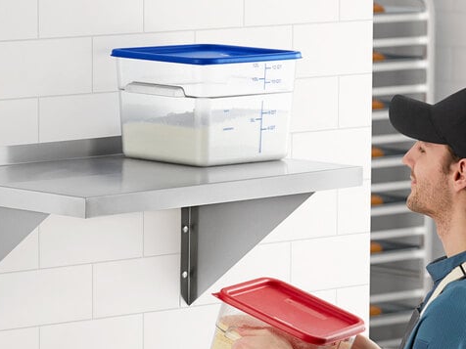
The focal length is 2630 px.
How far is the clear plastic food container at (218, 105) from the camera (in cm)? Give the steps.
Endpoints: (119, 104), (292, 104)
Real size ≈ 34.8 cm
Apparent size = 292 - 119 = 173 px
Distance = focal length · real size / apparent size = 2630 · 34.8 / 173 = 529.0 cm
